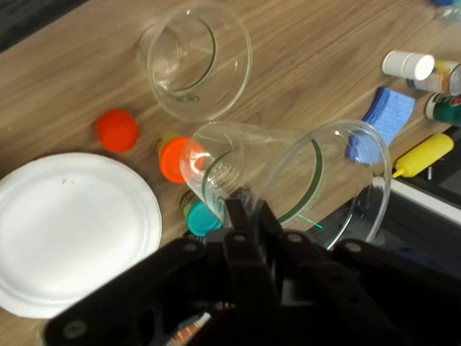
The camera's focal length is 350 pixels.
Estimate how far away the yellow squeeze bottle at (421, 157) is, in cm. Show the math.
True size: about 3.9 cm
Edges: (415, 147), (428, 166)
Size in pixels = sqrt((428 - 415)^2 + (166 - 147)^2) = 23 px
Depth = focal length * true size / size in pixels = 350 * 3.9 / 23 = 59.3 cm
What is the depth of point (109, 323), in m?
0.087
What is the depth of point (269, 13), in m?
0.413
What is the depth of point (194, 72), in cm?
40.8
